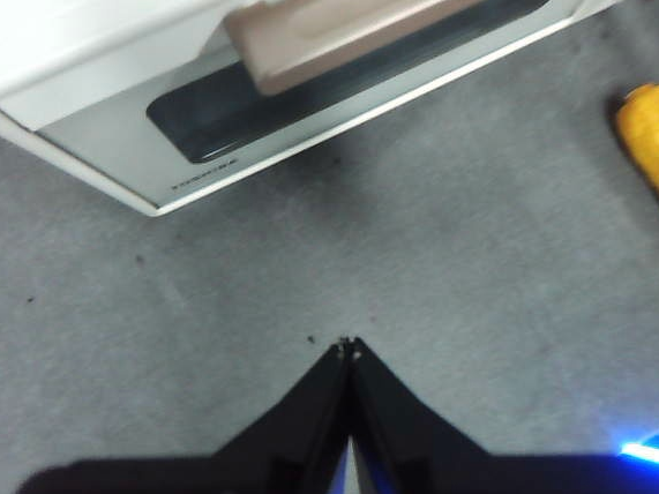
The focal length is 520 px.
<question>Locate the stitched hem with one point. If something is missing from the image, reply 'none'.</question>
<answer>none</answer>
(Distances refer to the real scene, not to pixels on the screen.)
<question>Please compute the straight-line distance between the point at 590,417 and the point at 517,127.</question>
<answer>Approximately 200 millimetres</answer>
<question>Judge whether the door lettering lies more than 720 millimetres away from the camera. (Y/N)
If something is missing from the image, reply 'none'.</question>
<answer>N</answer>
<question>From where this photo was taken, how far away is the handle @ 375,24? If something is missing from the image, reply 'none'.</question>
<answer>Approximately 169 millimetres</answer>
